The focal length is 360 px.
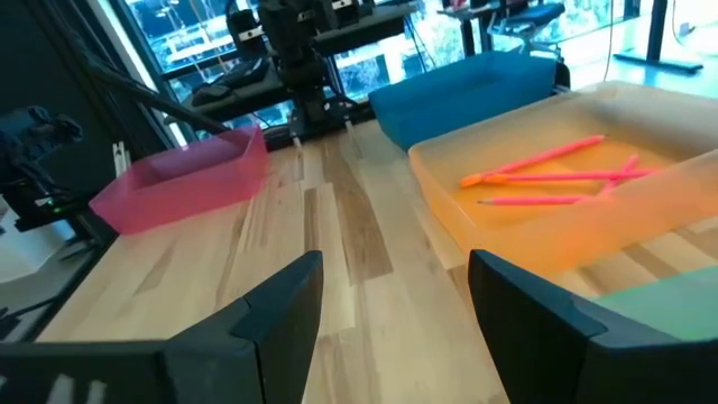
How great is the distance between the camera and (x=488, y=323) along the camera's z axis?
3.64 inches

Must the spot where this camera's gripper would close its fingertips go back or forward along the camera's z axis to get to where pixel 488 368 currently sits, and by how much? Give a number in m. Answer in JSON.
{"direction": "forward", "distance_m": 0.129}

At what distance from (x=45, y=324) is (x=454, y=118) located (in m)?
0.575

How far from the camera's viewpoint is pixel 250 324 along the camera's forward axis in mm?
64

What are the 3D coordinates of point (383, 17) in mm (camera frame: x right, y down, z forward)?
(48, -534, 1041)

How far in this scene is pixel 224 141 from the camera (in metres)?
0.696

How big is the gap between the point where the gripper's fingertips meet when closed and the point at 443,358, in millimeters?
175

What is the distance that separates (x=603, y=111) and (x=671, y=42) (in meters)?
3.485

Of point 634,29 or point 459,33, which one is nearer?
point 459,33

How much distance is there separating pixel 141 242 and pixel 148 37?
12.489ft

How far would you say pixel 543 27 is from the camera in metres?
3.532

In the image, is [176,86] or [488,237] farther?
[176,86]

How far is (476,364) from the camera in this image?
24.2cm

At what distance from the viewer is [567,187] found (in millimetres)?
376

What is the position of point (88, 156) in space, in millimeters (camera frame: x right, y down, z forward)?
(-635, -106, 821)

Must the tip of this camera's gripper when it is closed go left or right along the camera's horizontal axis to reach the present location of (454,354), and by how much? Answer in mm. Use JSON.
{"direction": "right", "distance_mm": 51}

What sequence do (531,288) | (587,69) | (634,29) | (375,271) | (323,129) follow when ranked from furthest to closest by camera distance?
(634,29)
(587,69)
(323,129)
(375,271)
(531,288)

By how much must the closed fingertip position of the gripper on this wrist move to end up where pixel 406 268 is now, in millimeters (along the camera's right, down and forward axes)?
(27, 43, 231)

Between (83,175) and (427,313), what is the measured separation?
2.952 ft

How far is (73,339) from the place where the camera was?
0.382 m

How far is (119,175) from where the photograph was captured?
2.142ft

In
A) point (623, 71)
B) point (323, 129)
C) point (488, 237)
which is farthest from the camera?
point (623, 71)

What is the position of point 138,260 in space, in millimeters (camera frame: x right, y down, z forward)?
(-311, 79, 493)

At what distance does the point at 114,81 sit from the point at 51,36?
0.337 ft

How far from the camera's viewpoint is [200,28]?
3.481 m

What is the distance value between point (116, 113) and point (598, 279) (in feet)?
2.525

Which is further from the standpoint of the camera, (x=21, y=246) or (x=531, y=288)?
(x=21, y=246)
